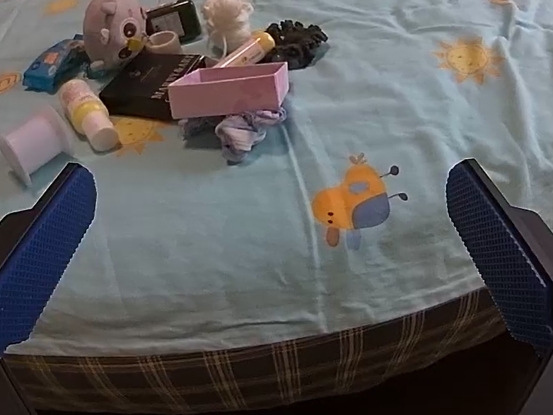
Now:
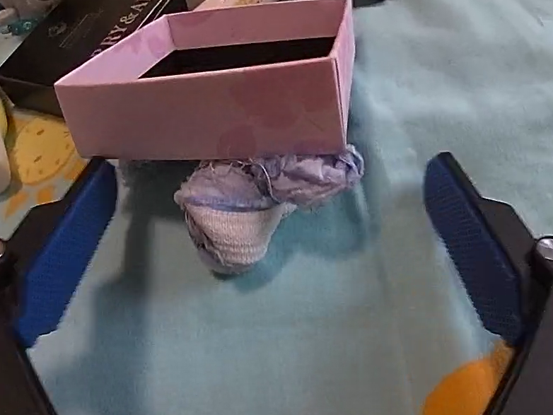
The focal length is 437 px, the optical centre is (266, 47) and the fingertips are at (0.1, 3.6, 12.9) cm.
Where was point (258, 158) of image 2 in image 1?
[248, 111]
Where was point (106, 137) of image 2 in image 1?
[187, 108]
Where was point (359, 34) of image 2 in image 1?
[291, 80]
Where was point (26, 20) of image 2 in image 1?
[106, 69]
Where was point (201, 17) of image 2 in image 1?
[216, 70]
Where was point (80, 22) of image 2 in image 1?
[149, 70]
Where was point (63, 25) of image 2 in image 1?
[138, 71]
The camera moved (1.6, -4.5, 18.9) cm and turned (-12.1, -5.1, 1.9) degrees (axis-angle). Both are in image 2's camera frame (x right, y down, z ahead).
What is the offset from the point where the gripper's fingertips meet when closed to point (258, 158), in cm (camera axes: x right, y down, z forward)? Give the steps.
Match in image 1: (248, 111)
Lens distortion: small
Without the rotation = (248, 111) rotated by (12.1, 5.1, -1.9) degrees = (288, 18)
Parallax in y = 18 − 158 = -140 px
Pixels from centre = 18 − 47 = -29 px
Depth = (focal length × move down − pixels from centre × move ahead) / parallax = (437 × (-4.5) − (-29) × 18.9) / (-140) = (-1966.5 − (-548.1)) / (-140) = -1418.4 / (-140) = 10.1 cm
Right of the camera = (x − centre x) × depth / focal length = (258 − 266) × 10.1 / 437 = -0.2 cm
Down from the camera = (y − centre y) × depth / focal length = (158 − 47) × 10.1 / 437 = 2.6 cm
Offset = (right, down, depth) − fingertips = (-0.2, 2.6, 10.1) − (0.1, 3.6, 12.9) = (-0.3, -1.0, -2.8) cm
Between the fingers? maybe
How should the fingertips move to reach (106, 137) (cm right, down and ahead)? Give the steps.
Match in image 1: (187, 108)
Lens distortion: large, but it mostly cancels out here
Without the rotation = (187, 108) rotated by (12.1, 5.1, -1.9) degrees = (228, 17)
Parallax in x = 228 − 106 = 122 px
Pixels from centre = 228 − 266 = -38 px
Depth = (focal length × move right − pixels from centre × move ahead) / parallax = (437 × 1.6 − (-38) × 18.9) / 122 = (699.2 − (-718.2)) / 122 = 1417.4 / 122 = 11.6 cm
Right of the camera ≈ -4.5 cm
Down from the camera ≈ 2.5 cm
Offset = (right, down, depth) − fingertips = (-4.5, 2.5, 11.6) − (0.1, 3.6, 12.9) = (-4.6, -1.1, -1.3) cm
Between the fingers? maybe
